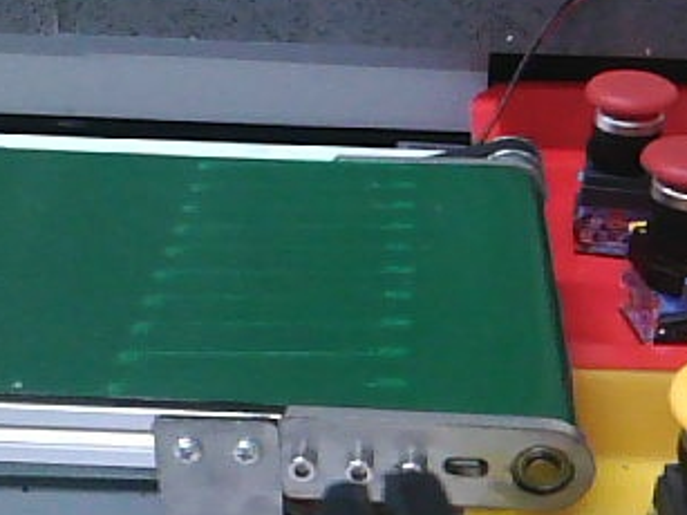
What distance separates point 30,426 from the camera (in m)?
0.301

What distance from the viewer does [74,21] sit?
0.580 metres

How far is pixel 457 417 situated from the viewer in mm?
286

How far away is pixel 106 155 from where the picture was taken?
42.6 cm

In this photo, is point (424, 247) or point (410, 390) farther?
point (424, 247)

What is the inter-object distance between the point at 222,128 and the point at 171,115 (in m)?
0.030

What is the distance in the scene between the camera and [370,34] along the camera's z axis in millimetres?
556

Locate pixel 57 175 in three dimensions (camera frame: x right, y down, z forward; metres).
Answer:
(-0.106, -0.030, 0.412)

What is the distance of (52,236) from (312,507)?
13.8 cm

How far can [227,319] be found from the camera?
0.328 meters

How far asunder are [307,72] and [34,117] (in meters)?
0.165

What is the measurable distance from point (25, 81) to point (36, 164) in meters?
0.218

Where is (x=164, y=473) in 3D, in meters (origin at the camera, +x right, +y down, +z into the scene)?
(-0.049, 0.059, 0.302)

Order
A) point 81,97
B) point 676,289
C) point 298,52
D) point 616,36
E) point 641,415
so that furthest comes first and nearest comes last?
point 81,97, point 298,52, point 616,36, point 676,289, point 641,415

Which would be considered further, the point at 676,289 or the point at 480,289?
the point at 676,289

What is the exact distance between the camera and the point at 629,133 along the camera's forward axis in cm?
45.0

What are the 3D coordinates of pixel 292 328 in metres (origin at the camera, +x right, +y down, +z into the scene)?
(-0.015, 0.021, 0.324)

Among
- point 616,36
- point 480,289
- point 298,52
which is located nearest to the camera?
point 480,289

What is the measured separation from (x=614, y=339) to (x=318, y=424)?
18.6 centimetres

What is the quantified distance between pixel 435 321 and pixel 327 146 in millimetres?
297

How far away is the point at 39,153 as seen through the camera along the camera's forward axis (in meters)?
0.429

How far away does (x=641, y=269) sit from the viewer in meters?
0.423

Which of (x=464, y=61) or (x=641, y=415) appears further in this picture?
(x=464, y=61)
